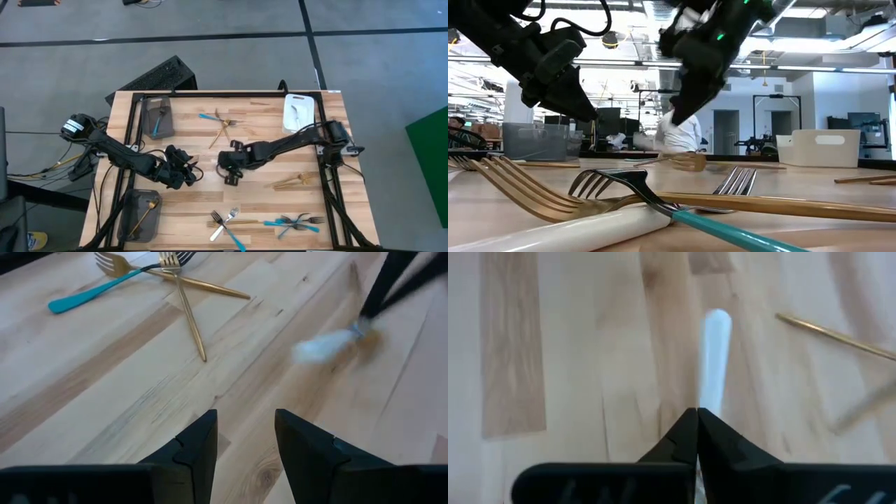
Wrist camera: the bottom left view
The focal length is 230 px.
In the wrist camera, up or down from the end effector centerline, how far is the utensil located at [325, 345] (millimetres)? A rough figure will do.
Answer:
8 mm up
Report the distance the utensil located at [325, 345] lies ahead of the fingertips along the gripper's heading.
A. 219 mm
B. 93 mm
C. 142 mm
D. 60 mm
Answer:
C. 142 mm
